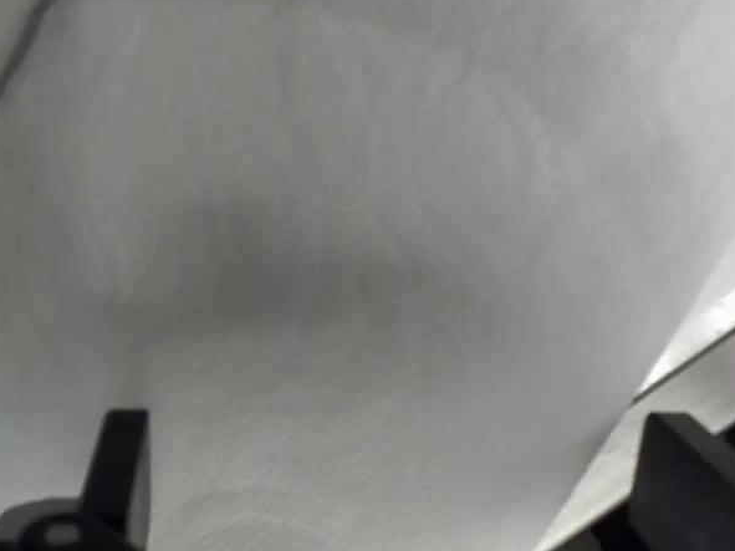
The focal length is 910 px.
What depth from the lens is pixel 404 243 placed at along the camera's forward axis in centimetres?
19.1

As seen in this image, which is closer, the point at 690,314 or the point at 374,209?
the point at 374,209

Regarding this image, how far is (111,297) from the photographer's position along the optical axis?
6.85 inches

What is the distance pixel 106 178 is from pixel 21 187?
0.016 metres

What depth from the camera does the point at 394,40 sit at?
0.187 metres

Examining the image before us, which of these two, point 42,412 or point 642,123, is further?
point 642,123

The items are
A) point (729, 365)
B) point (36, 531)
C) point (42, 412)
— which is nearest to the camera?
point (36, 531)

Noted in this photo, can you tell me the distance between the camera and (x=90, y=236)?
0.172 metres

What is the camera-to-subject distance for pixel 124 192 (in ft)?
0.569

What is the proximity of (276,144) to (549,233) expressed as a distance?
0.060 m

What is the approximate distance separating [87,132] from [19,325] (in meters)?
0.039

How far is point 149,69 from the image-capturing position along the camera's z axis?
17.3 centimetres

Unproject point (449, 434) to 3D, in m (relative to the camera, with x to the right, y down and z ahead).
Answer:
(0.017, 0.034, 0.196)

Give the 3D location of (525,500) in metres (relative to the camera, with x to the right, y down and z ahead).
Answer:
(0.034, 0.049, 0.203)

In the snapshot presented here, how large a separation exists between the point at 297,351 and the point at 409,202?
0.124ft

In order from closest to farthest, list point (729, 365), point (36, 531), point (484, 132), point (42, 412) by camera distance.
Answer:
point (36, 531) → point (42, 412) → point (484, 132) → point (729, 365)

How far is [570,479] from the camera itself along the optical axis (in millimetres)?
206

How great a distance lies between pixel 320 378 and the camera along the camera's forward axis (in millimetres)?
187

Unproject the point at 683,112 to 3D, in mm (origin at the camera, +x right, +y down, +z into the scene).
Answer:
(64, -33, 207)

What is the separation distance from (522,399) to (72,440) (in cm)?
9.5

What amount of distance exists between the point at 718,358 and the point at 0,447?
15.5 cm

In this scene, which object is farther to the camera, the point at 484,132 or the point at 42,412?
the point at 484,132

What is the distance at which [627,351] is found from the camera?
207 millimetres
